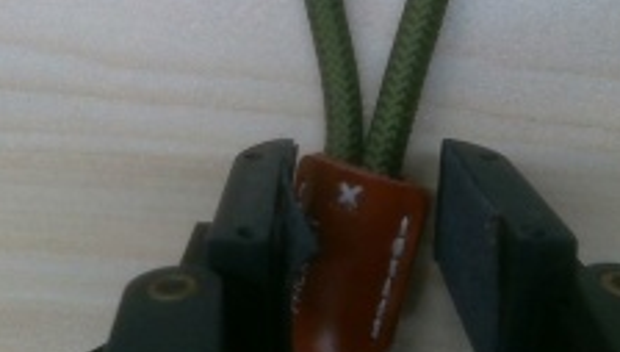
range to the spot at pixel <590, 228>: 112 mm
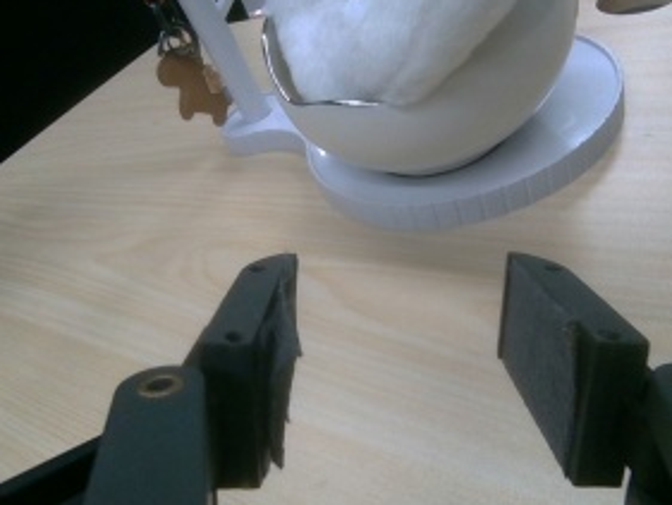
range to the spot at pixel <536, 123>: 242 mm
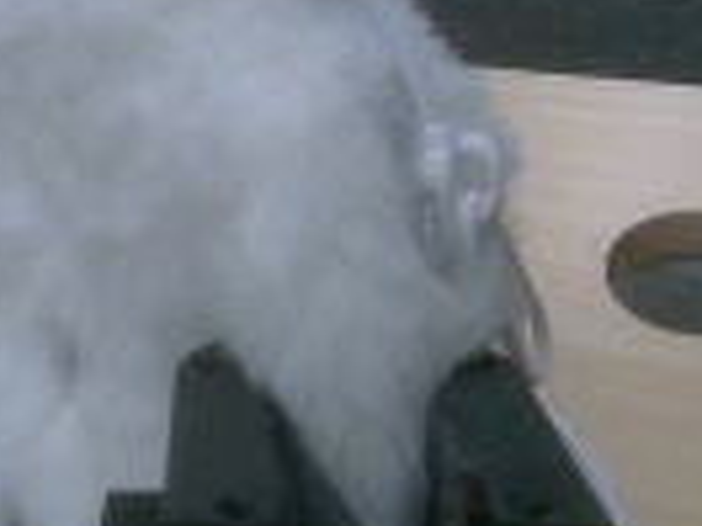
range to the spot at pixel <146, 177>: 105 mm
